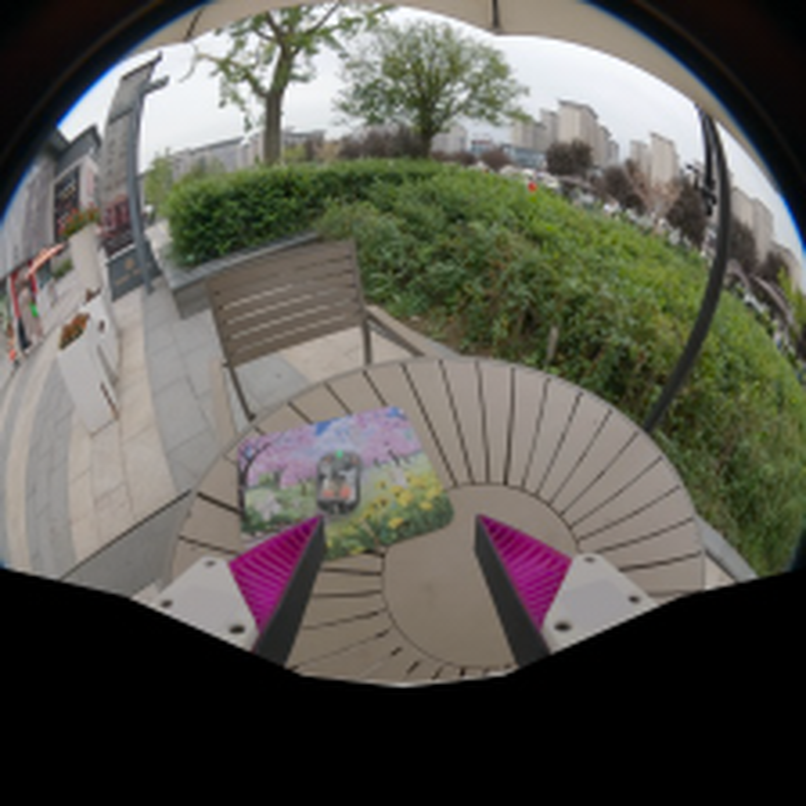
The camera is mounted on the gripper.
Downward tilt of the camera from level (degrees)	44
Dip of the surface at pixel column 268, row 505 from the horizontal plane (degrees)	2
